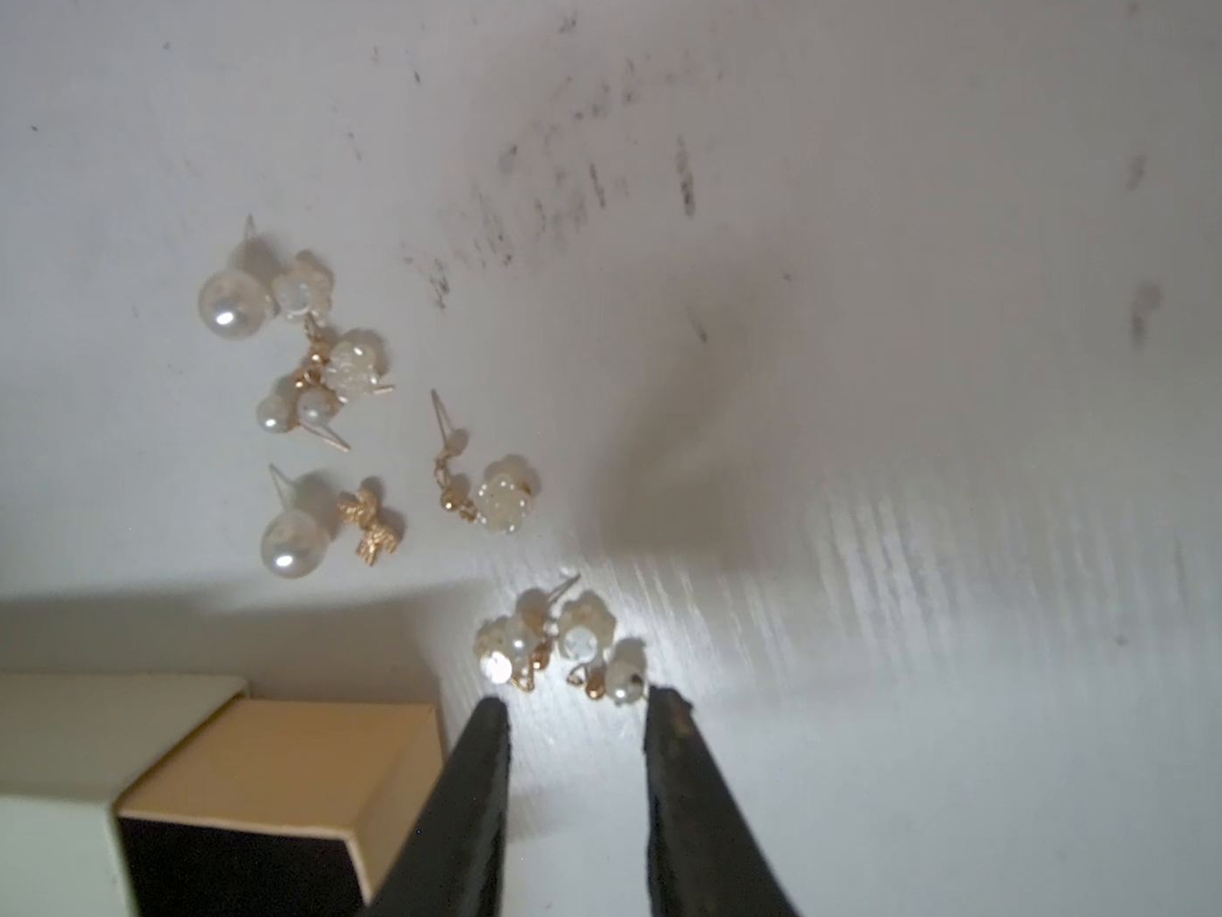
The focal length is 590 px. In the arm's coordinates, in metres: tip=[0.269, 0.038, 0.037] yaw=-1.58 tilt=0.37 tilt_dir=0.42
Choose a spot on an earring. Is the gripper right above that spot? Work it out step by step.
Earring: pixel (498, 506)
Going straight down, the gripper lands at: (582, 641)
Gap right in the image ≈ -0.017 m
Gap up in the image ≈ 0.027 m
Image right, in the arm's axes = (cos(yaw), sin(yaw)) = (cos(-1.58), sin(-1.58)) = (-0.009, -1.000)
Image up, in the arm's axes = (-sin(yaw), cos(yaw)) = (1.000, -0.009)
Move = gap right × image right + gap up × image up = -0.017 × (-0.009, -1.000) + 0.027 × (1.000, -0.009) = (0.027, 0.017) m
Target = tip + move = (0.269, 0.038) + (0.027, 0.017) = (0.296, 0.055) m
Length of the move = √(0.027² + 0.017²) = 0.032 m
Lined up (within 0.02 m)? 0.032 ≥ 0.02, so no
